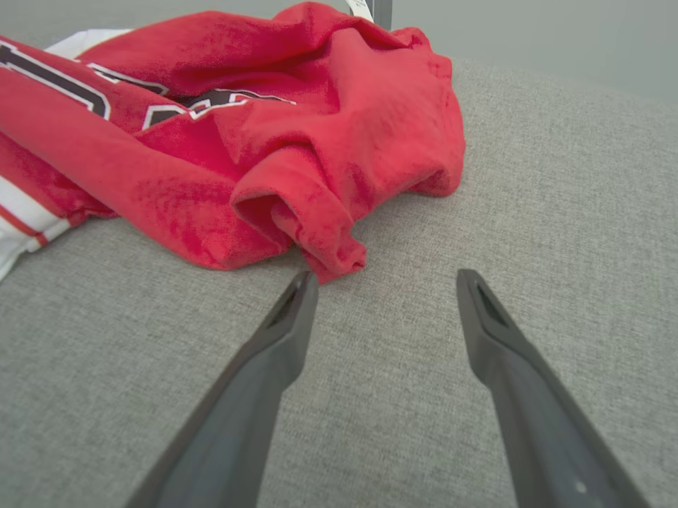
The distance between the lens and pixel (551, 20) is 47 cm.
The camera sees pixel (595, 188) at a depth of 18 cm.
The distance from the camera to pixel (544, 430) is 6 cm.
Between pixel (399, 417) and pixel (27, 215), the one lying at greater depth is pixel (27, 215).
